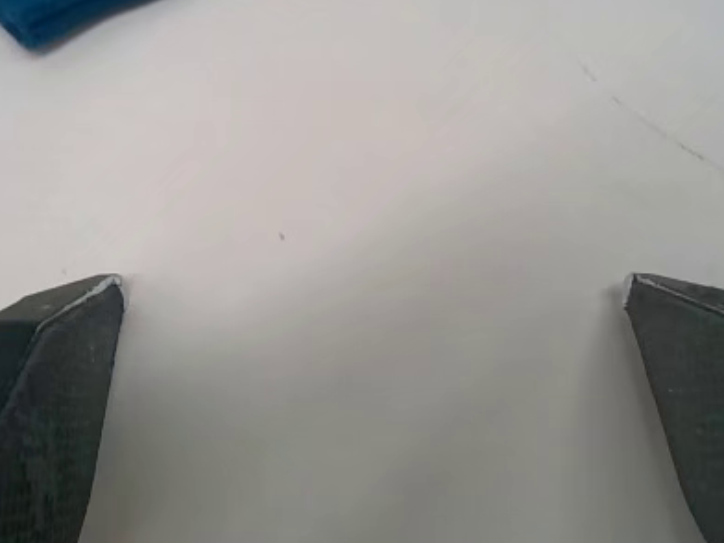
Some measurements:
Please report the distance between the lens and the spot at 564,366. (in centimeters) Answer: 10.3cm
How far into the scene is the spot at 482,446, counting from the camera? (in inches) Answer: 3.8in
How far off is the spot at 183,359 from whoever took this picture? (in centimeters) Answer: 10.0cm
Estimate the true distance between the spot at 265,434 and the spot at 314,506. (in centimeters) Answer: 1.1cm
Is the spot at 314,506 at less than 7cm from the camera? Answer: no
